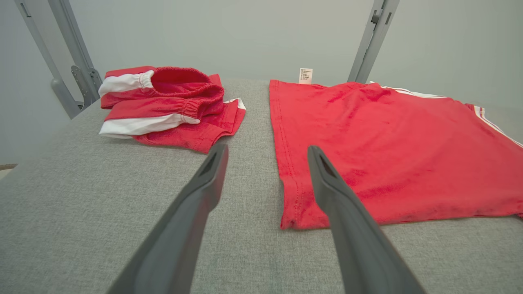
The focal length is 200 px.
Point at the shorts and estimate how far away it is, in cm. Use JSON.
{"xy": [167, 106], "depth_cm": 22.6}
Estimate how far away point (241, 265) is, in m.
0.16
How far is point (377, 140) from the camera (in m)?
0.27
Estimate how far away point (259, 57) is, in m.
0.68
